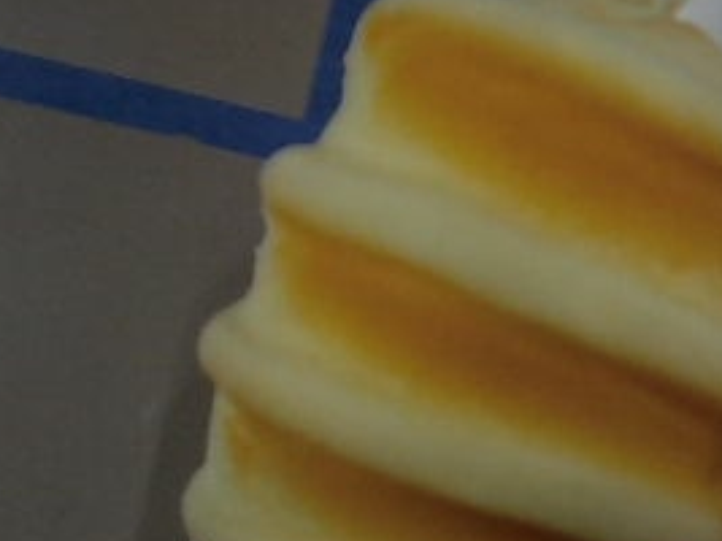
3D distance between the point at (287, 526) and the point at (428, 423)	2cm
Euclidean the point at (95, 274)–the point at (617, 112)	17cm
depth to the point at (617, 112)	13cm
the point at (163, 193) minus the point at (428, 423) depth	15cm
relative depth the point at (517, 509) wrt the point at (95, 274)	-15cm
